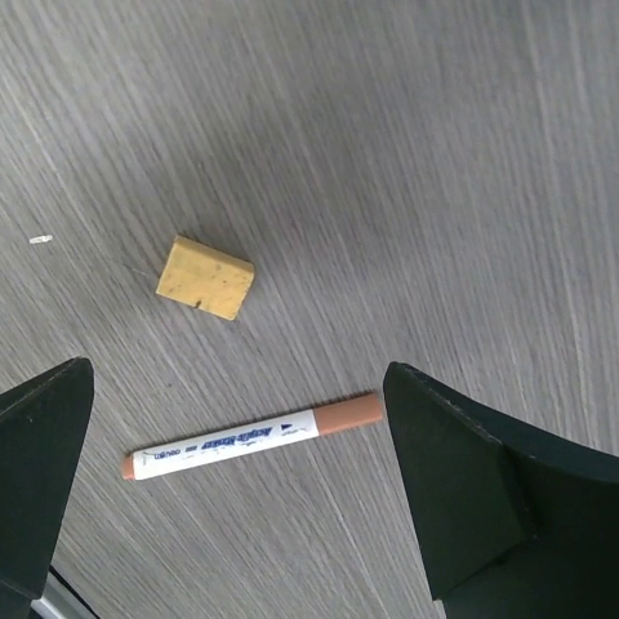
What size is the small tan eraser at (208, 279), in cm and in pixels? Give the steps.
Physical size ≈ 3.3 cm
Edge pixels: (165, 263), (247, 294)
Apparent size = √((247 − 165)² + (294 − 263)²) = 88 px
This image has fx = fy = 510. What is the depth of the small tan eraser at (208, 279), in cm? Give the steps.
Distance = focal length × physical size / apparent size = 510 × 3.3 / 88 = 19.1 cm
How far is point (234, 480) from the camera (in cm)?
25.0
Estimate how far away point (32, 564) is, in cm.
10.8
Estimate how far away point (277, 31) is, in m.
0.166
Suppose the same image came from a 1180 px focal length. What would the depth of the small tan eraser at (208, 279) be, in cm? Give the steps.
Distance = focal length × physical size / apparent size = 1180 × 3.3 / 88 = 44.2 cm
